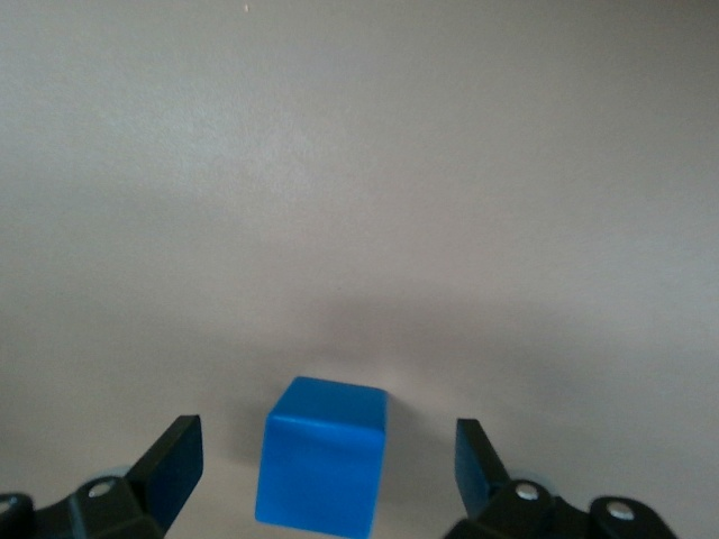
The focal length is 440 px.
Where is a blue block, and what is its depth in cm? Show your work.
Position in the image: (322, 449)
Edges: (263, 447), (380, 466)
Size in the image = √((380 − 263)² + (466 − 447)²) = 119 px
Physical size ≈ 4.8 cm
Distance = focal length × physical size ÷ size in the image = 440 × 4.8 ÷ 119 = 17.7 cm
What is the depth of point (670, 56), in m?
0.20
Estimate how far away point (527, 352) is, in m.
0.21
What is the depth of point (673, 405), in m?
0.21
